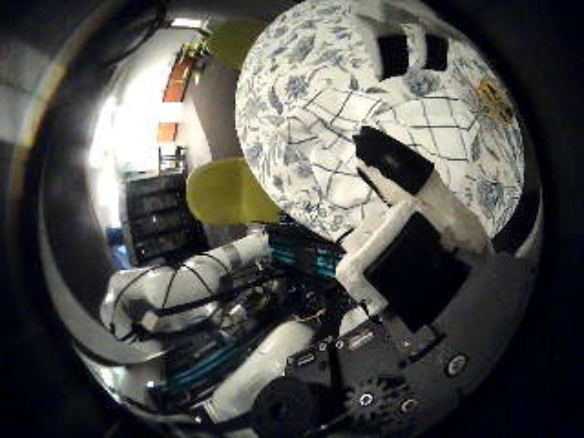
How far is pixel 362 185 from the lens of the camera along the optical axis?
0.560 ft

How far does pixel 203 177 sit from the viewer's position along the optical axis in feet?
2.551

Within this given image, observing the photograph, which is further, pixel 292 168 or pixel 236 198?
pixel 236 198

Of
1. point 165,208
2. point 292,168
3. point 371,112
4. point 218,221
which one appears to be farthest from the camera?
point 165,208

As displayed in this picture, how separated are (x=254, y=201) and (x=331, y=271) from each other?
729 millimetres

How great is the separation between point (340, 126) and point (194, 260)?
480 mm

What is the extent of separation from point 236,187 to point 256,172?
2.023 ft

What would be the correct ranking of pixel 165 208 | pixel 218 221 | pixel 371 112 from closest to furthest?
pixel 371 112, pixel 218 221, pixel 165 208

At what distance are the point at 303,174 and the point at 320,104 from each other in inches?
5.98

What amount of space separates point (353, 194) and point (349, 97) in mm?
178

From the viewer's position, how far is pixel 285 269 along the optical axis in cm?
53.4

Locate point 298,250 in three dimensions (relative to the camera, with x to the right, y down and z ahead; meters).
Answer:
(0.022, 0.118, 0.467)

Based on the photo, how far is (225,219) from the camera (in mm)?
908

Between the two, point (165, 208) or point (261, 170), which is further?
point (165, 208)

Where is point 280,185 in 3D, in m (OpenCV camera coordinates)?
(-0.031, -0.082, 0.363)

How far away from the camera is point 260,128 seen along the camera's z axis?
0.362 m

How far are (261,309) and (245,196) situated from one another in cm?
75.5

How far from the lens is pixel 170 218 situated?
7.696 feet

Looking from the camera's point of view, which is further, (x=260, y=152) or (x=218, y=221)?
(x=218, y=221)

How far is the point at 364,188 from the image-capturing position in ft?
0.558

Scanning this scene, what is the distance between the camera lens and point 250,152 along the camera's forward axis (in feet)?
1.325

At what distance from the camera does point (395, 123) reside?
6.42 inches

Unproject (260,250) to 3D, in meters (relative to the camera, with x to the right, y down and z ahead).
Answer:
(-0.126, 0.138, 0.537)
